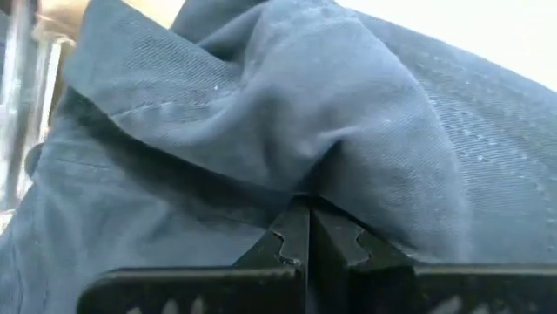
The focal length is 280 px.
viewer distance to the spot at pixel x=192, y=190 (inches): 4.6
the spot at pixel x=80, y=105 depth value (inches): 5.2
lens-to-spot at pixel x=45, y=240 distance (inches): 4.7
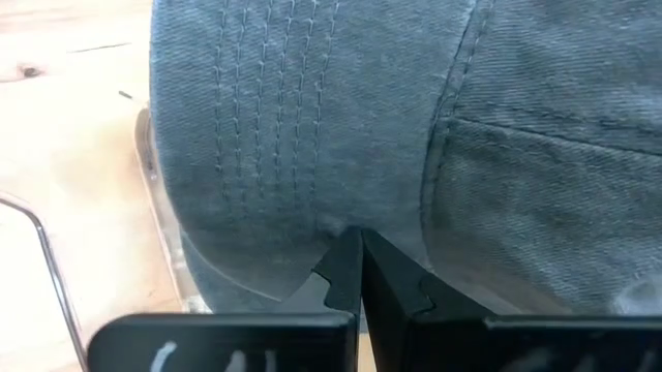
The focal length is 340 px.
viewer distance to the spot at pixel x=340, y=202 (inches): 4.1
the spot at pixel x=218, y=186 depth value (inches): 4.2
lens-to-spot at pixel x=521, y=150 distance (inches): 3.4
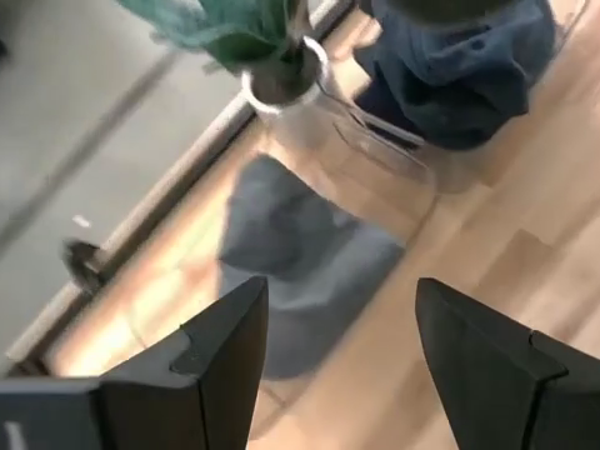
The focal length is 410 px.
viewer distance to the spot at pixel x=131, y=31 (inches): 77.8
the spot at pixel x=505, y=146 depth value (inches): 16.3
lens-to-spot at pixel x=50, y=54 distance (inches): 82.7
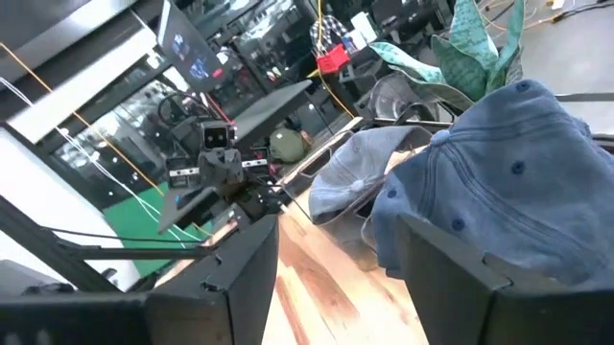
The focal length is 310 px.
viewer distance to the spot at pixel x=129, y=81 (inches): 134.2
the spot at pixel x=584, y=143 depth value (inches): 8.1
lens-to-spot at pixel x=314, y=215 distance (inches): 16.3
